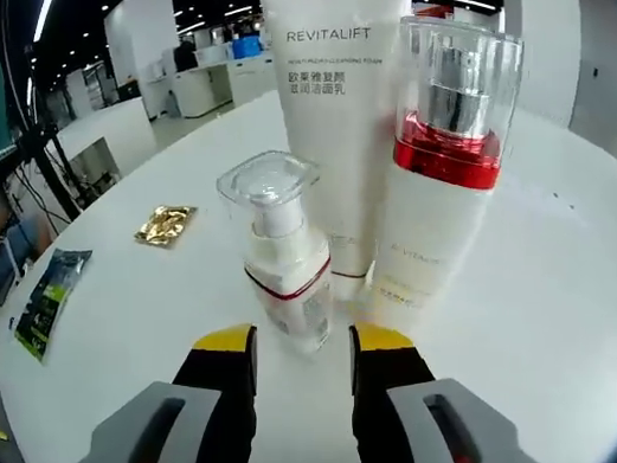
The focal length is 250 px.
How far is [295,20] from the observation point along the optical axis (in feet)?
0.224

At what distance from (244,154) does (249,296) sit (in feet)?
0.798

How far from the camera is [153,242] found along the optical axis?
0.231 meters

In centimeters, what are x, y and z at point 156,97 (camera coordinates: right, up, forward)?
(-250.7, 218.3, 315.1)

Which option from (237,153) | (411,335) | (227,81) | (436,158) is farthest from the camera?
(227,81)

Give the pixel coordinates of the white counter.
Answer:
(538, 294)

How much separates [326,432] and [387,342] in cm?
7.5

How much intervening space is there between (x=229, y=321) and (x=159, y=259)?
106 mm

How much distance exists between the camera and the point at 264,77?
2.210m

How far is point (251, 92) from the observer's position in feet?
7.866

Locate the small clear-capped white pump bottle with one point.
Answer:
(287,256)

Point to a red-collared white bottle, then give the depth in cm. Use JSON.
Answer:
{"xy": [437, 175], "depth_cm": 6.7}

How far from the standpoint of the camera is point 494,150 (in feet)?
0.186

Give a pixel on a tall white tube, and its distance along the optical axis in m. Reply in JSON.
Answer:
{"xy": [336, 116], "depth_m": 0.086}

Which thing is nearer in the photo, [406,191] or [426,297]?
[406,191]

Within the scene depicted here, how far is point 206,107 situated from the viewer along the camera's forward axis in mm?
3049

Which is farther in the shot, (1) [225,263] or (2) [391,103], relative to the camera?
(1) [225,263]

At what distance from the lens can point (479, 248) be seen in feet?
0.625

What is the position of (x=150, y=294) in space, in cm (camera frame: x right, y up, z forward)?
(-13.8, -5.7, 18.5)

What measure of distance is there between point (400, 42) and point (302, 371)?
0.171 metres

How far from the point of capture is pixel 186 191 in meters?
0.299
